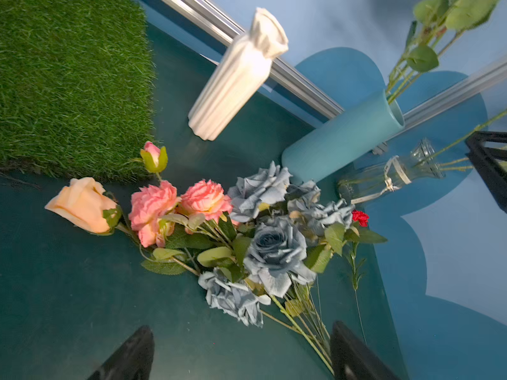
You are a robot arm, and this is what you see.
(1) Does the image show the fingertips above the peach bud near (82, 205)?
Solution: No
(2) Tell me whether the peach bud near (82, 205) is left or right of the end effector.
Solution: Left
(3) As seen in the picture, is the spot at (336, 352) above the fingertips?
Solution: No
